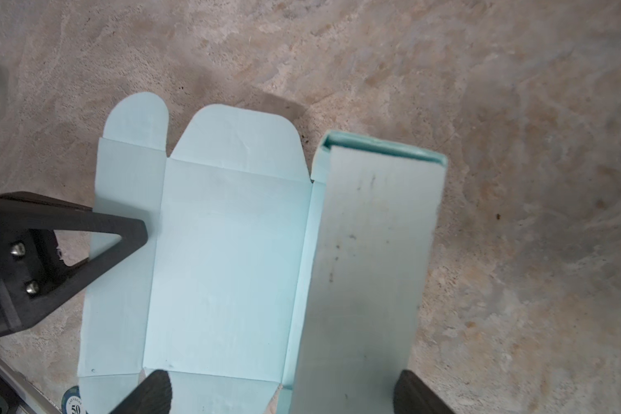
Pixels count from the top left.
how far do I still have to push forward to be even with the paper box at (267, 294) 0.097 m
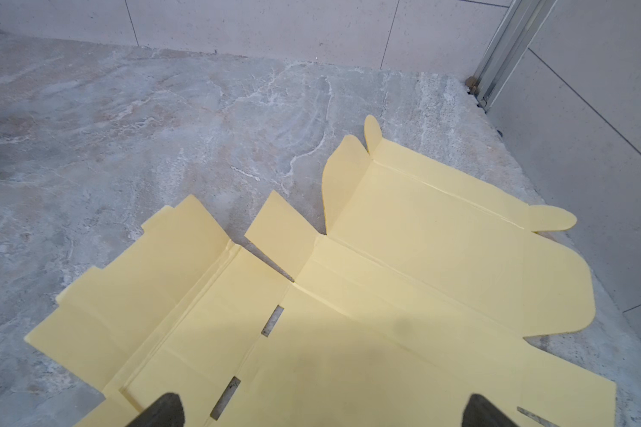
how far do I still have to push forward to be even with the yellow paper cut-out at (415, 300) 0.094 m
